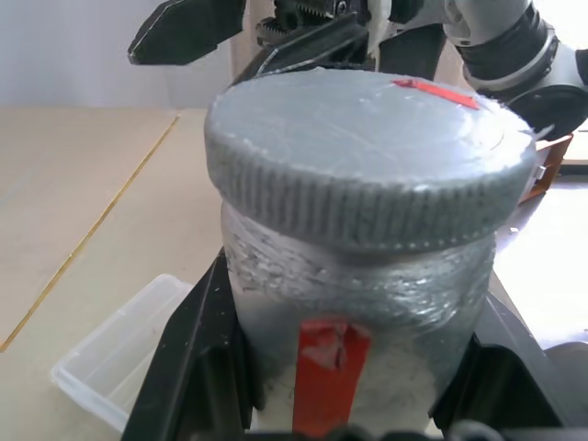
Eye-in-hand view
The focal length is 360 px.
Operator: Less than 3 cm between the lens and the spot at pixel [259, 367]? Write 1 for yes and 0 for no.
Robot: 0
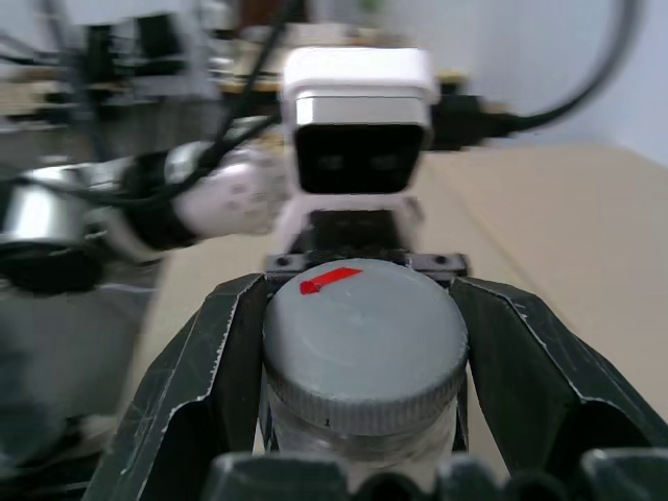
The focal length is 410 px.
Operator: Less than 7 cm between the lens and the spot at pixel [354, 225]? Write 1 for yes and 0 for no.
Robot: 0
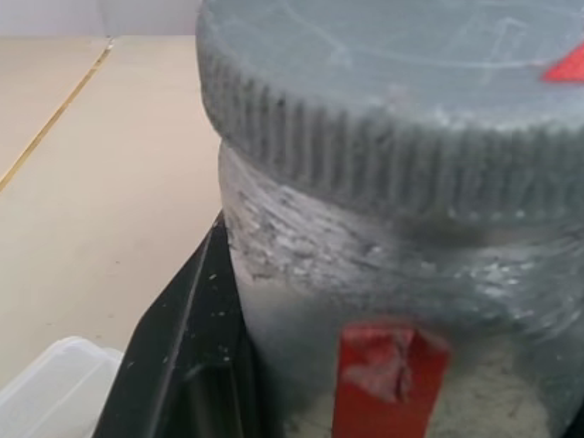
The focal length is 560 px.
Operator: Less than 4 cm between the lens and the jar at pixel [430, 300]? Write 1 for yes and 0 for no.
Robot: 0
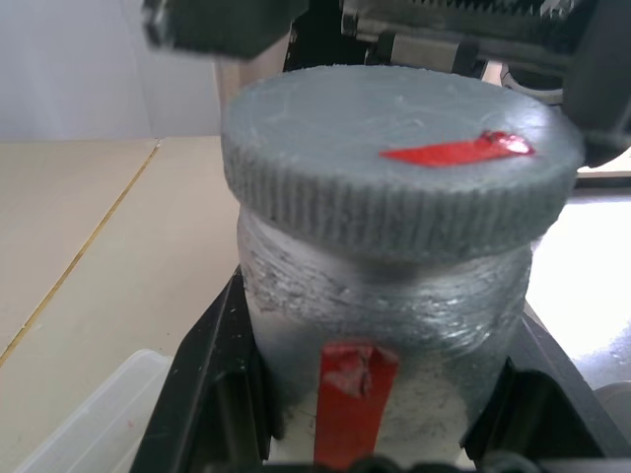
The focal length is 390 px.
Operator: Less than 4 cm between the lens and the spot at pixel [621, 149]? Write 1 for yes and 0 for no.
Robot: 0
